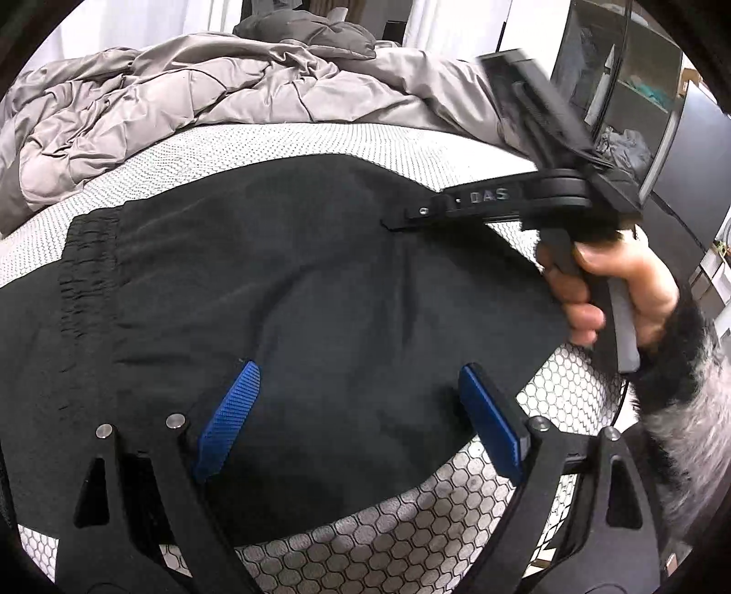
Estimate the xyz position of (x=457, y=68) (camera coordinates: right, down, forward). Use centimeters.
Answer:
(22.8, -49.3, 46.4)

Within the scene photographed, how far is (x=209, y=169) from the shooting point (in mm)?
333

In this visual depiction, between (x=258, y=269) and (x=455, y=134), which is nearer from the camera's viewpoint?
(x=258, y=269)

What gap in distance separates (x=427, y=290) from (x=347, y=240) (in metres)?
0.058

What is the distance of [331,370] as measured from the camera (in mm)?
121

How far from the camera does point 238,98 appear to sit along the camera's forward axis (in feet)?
1.433

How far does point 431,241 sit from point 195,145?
17.15 inches

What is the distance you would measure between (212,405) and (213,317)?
0.065m

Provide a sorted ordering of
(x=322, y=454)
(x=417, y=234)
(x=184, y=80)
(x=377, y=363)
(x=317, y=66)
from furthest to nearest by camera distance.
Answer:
(x=317, y=66), (x=184, y=80), (x=417, y=234), (x=377, y=363), (x=322, y=454)

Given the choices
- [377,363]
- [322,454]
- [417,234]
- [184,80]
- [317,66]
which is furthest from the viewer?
[317,66]

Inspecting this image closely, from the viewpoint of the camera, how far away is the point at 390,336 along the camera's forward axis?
13.5 cm

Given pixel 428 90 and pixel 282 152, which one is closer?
pixel 282 152

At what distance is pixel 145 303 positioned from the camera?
129mm

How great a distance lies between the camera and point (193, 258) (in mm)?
150

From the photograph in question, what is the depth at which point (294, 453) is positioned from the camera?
9.6cm

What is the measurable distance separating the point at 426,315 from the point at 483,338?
33 millimetres

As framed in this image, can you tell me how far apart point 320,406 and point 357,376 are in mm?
21

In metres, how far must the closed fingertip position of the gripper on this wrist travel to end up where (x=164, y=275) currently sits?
0.125

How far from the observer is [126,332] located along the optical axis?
11.6 cm

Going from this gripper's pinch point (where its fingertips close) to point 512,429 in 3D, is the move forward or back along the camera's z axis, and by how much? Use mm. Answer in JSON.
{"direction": "back", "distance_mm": 65}

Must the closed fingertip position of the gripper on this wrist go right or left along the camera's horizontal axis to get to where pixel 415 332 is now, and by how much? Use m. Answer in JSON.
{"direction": "right", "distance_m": 0.029}

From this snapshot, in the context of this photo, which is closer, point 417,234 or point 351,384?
point 351,384

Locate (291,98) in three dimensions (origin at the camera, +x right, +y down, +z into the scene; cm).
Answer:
(-13.0, -37.2, 45.8)

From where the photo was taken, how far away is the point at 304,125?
18.87 inches

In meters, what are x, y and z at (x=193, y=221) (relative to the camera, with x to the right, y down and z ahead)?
(-0.108, -0.043, 0.162)

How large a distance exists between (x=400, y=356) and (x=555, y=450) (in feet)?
0.274

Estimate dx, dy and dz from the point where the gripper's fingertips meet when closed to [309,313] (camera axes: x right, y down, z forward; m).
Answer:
(-0.023, -0.021, 0.009)
